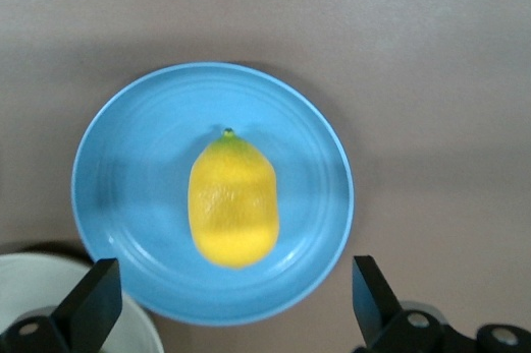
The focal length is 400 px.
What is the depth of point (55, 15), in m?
0.275
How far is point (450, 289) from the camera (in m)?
0.311
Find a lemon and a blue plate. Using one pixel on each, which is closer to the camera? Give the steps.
Lemon: pixel (232, 183), depth ≈ 23.4 cm
Blue plate: pixel (142, 144), depth ≈ 28.0 cm
Comparison: 23.4 < 28.0
Closer: lemon
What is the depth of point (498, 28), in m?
0.269
